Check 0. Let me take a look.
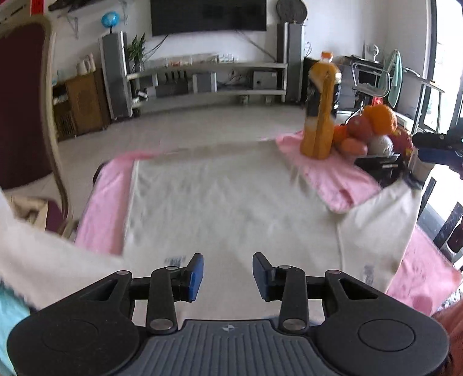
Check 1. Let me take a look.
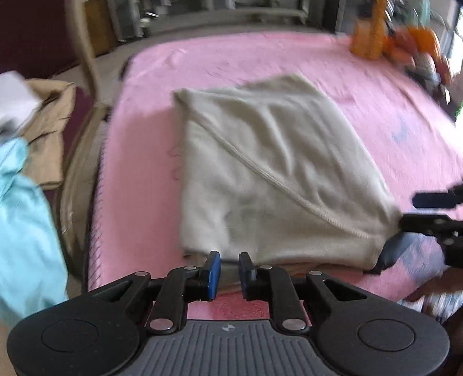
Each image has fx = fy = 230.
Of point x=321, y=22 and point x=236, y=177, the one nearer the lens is point x=236, y=177.
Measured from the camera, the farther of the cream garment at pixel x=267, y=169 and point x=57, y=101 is point x=57, y=101.
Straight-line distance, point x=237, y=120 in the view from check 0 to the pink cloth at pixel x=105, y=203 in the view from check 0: 1.72 m.
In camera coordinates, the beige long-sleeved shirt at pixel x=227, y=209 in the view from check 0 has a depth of 0.43 m.
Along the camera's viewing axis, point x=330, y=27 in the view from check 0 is 2.09 m out.
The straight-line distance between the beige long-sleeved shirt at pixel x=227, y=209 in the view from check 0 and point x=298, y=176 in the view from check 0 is 0.20 m.
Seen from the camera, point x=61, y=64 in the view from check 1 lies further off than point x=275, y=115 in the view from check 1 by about 1.30 m.
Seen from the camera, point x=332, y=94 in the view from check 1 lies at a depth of 0.33 m.
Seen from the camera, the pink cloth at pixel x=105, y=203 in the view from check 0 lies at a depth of 0.45 m.
